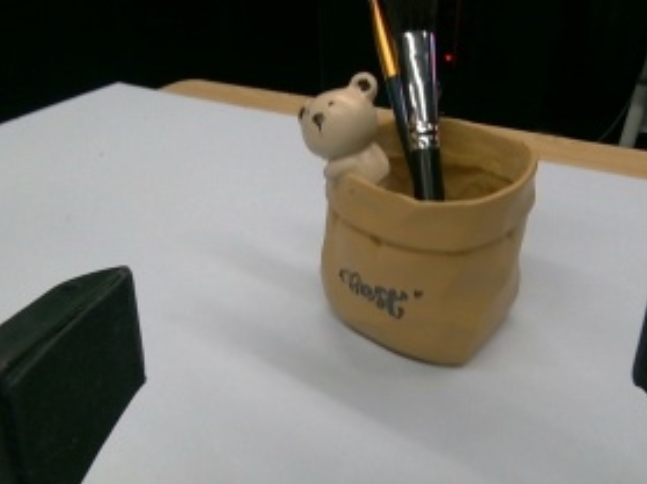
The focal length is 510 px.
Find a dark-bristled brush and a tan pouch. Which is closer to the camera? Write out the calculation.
Dark-bristled brush: pixel (413, 57), depth ≈ 19.6 cm
Tan pouch: pixel (420, 257), depth ≈ 17.4 cm
Compare the depths: 17.4 < 19.6
Closer to the camera: tan pouch
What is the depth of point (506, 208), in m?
0.166
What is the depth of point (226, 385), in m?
0.207
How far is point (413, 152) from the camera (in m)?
0.199
